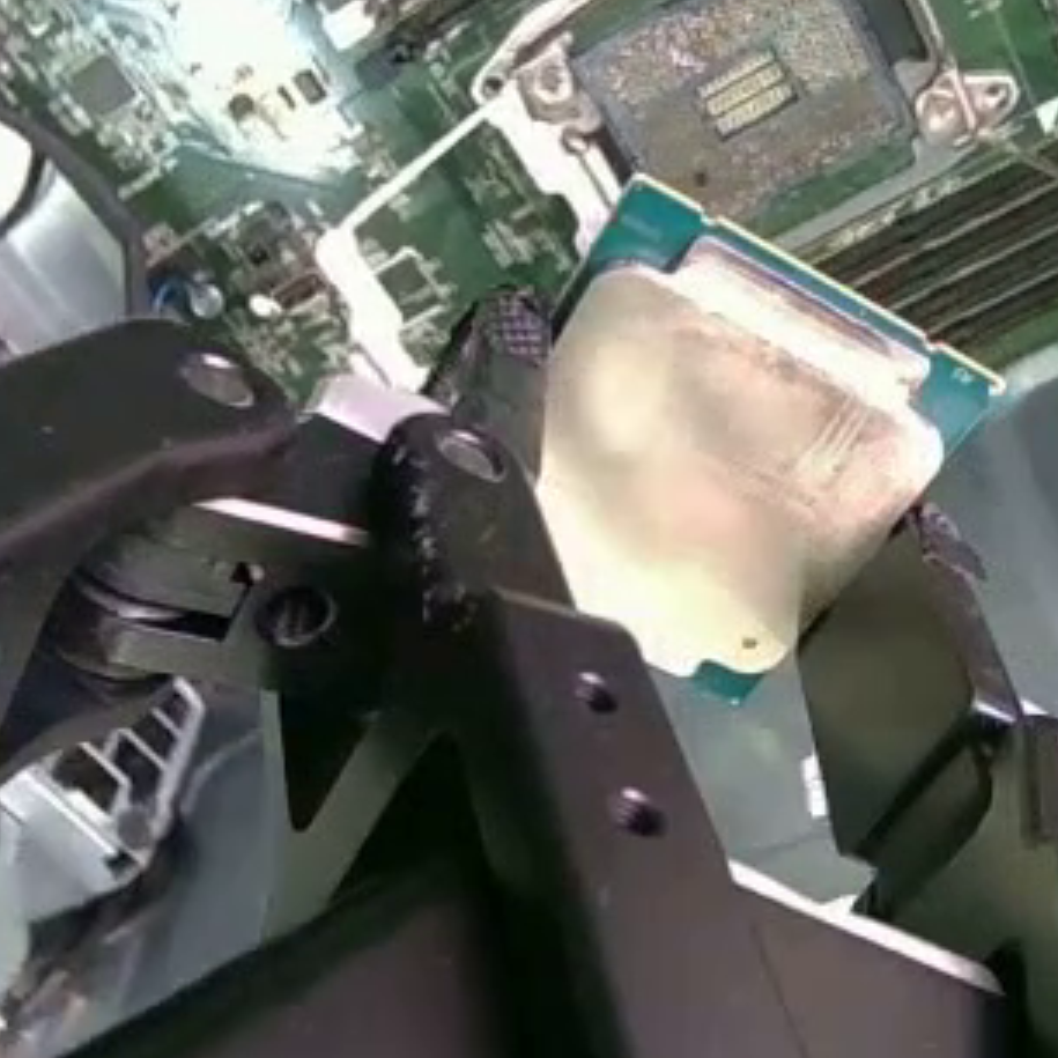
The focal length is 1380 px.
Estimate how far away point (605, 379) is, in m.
0.139
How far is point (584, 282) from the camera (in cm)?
13.5
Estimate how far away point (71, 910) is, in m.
0.341
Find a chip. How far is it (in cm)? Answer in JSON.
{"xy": [751, 91], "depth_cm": 29.5}
